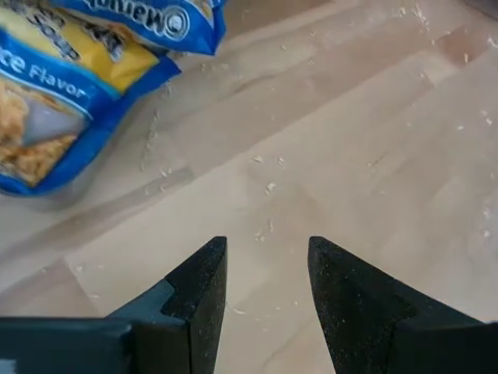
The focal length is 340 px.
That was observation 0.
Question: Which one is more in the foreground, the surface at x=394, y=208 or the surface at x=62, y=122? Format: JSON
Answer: {"estimate": "surface at x=62, y=122"}

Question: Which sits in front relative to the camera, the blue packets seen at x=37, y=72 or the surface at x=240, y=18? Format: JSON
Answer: {"estimate": "blue packets seen at x=37, y=72"}

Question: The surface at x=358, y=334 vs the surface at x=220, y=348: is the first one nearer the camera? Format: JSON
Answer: {"estimate": true}

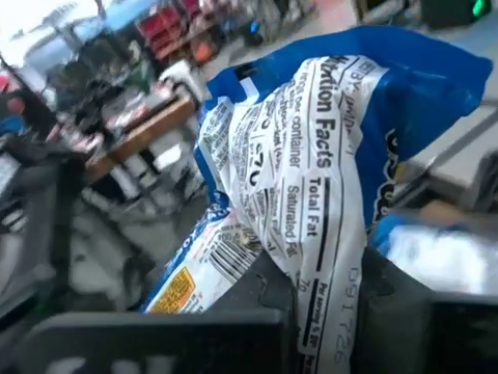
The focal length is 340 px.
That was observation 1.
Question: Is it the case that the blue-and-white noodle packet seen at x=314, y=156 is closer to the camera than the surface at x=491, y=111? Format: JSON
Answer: {"estimate": true}

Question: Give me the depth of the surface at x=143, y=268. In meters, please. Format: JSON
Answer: {"estimate_m": 0.490}

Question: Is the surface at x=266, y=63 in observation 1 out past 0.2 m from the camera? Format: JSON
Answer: {"estimate": false}

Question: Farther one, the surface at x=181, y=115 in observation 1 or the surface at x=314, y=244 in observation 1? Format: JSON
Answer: {"estimate": "surface at x=181, y=115 in observation 1"}

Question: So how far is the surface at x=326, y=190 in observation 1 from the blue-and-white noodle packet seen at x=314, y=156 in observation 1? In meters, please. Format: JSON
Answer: {"estimate_m": 0.009}

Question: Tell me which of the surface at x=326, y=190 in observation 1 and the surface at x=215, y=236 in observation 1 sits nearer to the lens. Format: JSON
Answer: {"estimate": "surface at x=326, y=190 in observation 1"}

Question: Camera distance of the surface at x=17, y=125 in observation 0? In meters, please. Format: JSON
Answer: {"estimate_m": 0.168}

